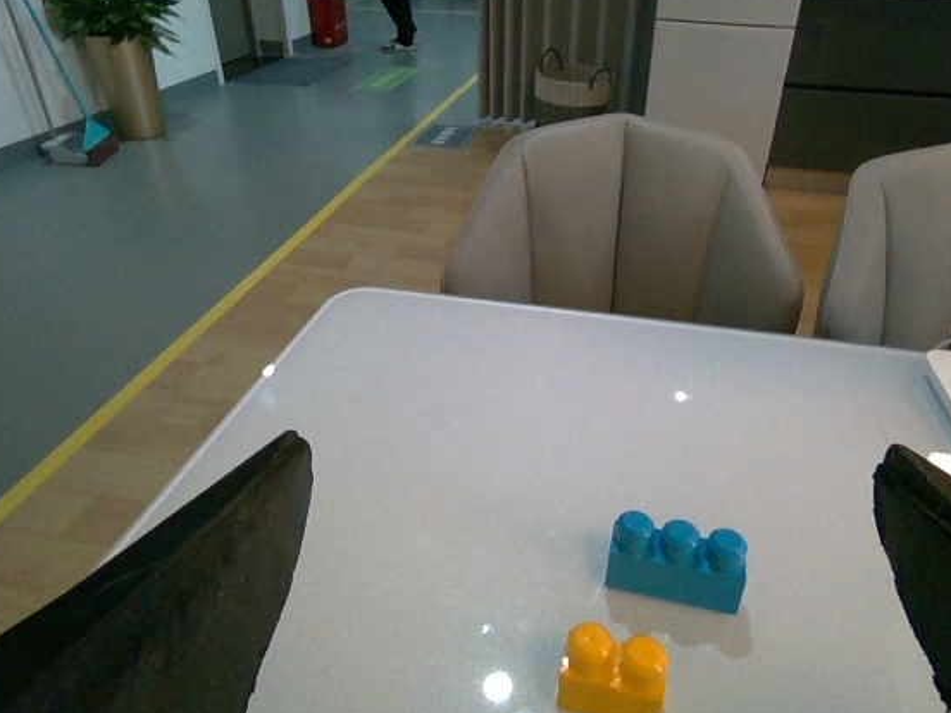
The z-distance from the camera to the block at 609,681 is 15 inches.
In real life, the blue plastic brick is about 4 inches long.
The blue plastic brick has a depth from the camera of 18 inches.
